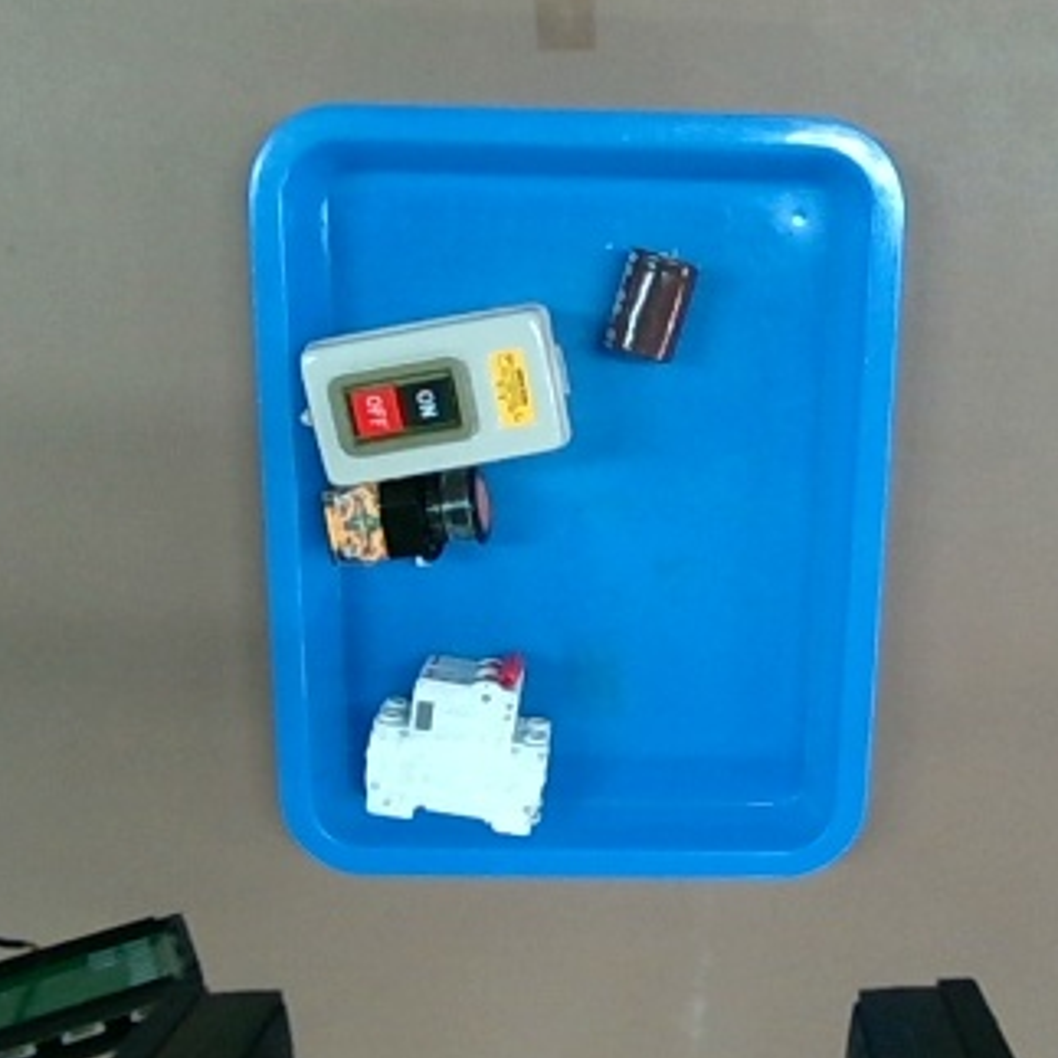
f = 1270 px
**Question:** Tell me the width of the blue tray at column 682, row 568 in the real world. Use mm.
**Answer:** Just about 263mm.

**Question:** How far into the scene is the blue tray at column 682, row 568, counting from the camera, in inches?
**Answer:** The camera is 22.7in from the blue tray at column 682, row 568.

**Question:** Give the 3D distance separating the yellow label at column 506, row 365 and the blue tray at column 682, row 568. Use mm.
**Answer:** It comes to 131mm.

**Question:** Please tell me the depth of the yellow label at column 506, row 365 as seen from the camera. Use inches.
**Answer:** 19.7in, roughly.

